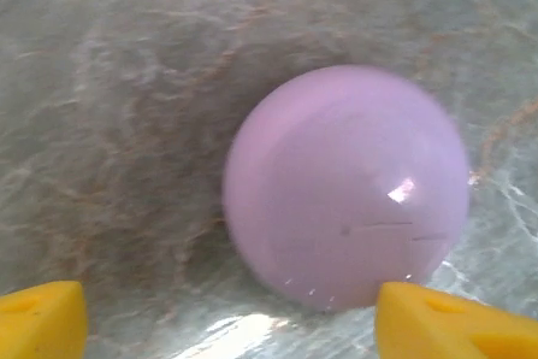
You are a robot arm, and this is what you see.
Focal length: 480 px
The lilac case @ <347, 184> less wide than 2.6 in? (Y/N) Y
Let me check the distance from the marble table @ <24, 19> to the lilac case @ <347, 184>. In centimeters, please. 7.3 cm
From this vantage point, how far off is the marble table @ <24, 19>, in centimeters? 9.8 cm
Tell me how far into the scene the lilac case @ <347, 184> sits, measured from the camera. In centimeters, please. 8.8 cm
